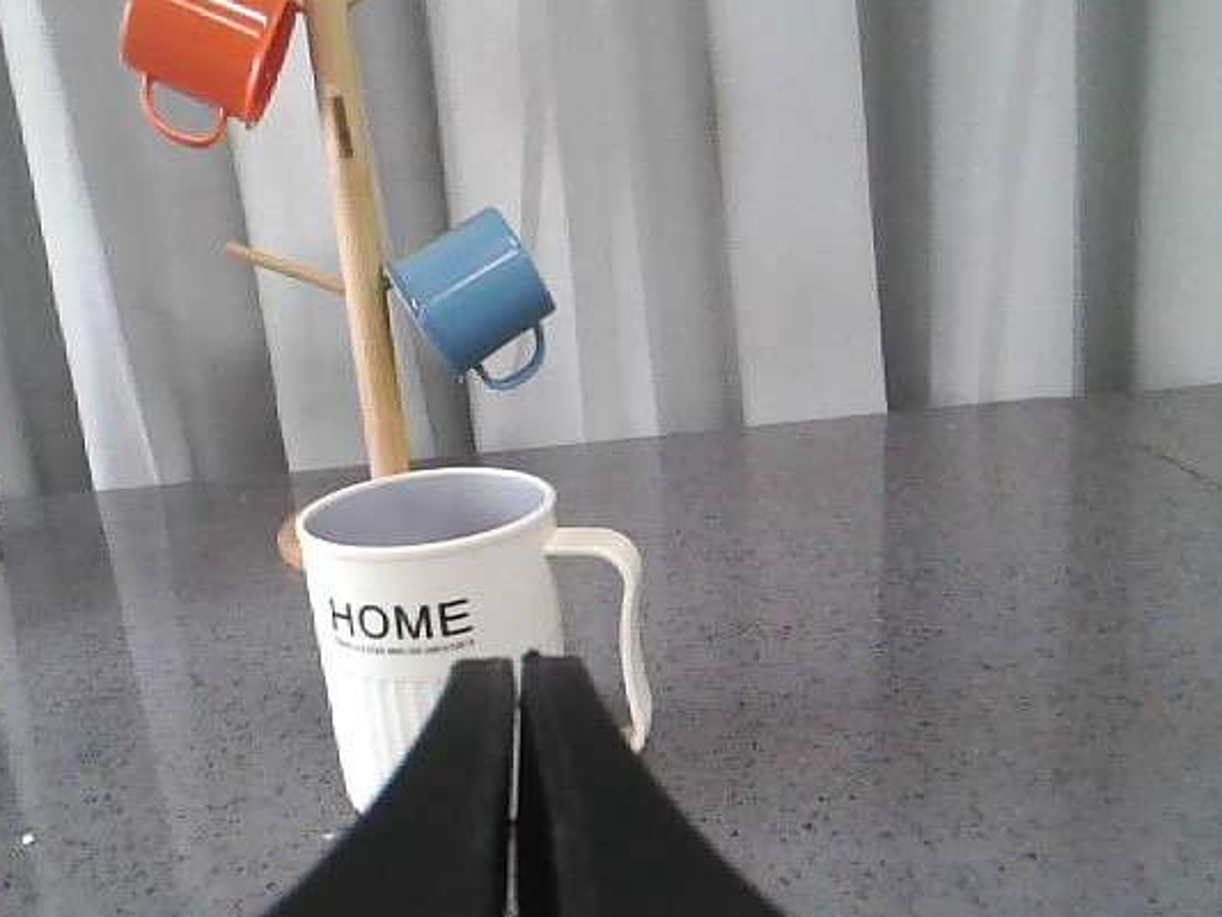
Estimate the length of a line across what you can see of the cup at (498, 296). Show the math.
Real size ≈ 6.8 cm
Edges: (430, 340), (538, 271)
Size in pixels = √((538 - 430)² + (340 - 271)²) = 128 px
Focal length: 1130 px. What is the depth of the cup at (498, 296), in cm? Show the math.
Depth = focal length × real size / size in pixels = 1130 × 6.8 / 128 = 60.0 cm
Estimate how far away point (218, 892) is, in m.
0.334
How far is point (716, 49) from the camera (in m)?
0.703
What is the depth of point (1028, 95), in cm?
69.2
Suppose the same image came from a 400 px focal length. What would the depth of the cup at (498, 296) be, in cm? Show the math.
Depth = focal length × real size / size in pixels = 400 × 6.8 / 128 = 21.2 cm
